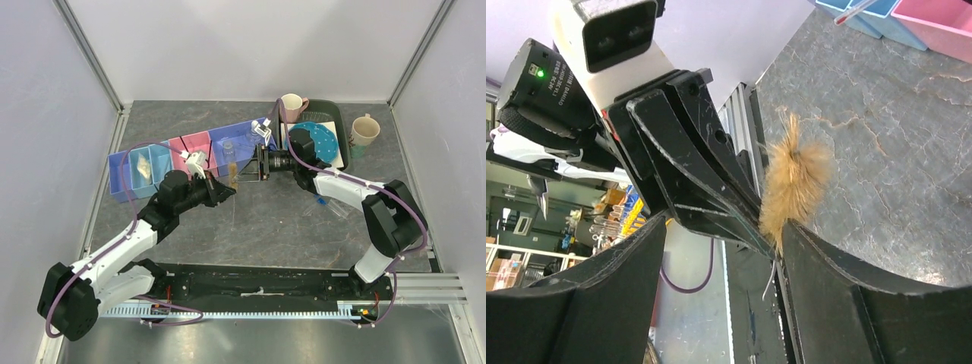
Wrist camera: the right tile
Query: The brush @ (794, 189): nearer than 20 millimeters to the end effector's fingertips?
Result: No
